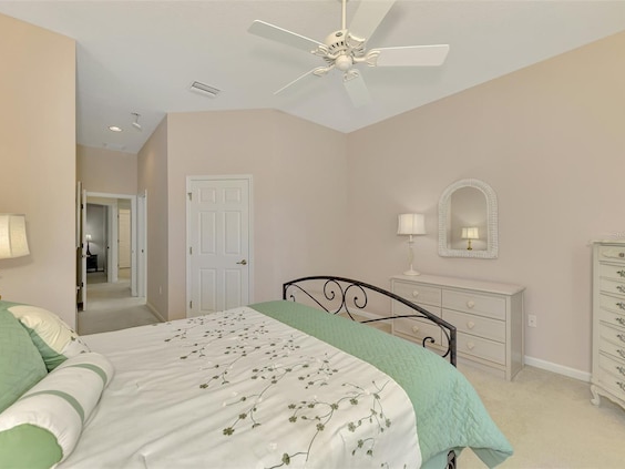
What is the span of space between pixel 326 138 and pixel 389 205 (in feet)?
4.67

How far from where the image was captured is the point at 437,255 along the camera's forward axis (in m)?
3.74

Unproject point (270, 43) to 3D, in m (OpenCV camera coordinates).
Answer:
(-0.36, -1.62, 2.51)

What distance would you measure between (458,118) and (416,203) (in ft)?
3.56

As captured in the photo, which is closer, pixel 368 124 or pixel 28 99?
pixel 28 99

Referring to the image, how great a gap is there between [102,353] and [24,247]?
0.96m

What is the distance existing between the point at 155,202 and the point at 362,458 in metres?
4.51

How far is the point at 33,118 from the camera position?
2183 millimetres

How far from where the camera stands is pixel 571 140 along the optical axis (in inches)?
112

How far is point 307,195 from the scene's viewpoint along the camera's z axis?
434cm

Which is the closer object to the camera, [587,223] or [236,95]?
[587,223]

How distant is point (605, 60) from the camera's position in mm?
2661

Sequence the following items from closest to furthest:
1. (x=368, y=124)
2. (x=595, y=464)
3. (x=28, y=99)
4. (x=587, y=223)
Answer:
(x=595, y=464)
(x=28, y=99)
(x=587, y=223)
(x=368, y=124)

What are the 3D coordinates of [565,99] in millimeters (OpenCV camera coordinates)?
(2308, -1239, 2855)

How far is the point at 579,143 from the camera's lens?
280 centimetres

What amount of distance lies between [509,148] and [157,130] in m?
4.55

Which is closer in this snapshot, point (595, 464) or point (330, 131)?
point (595, 464)

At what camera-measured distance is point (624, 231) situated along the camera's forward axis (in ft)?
8.45

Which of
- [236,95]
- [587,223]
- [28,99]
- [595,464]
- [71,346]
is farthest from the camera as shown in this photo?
[236,95]

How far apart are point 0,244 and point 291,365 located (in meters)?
1.81

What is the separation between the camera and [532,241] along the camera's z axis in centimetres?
304

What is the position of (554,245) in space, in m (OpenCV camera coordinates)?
(2.26, 0.10, 2.92)

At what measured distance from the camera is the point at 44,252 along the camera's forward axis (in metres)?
2.24
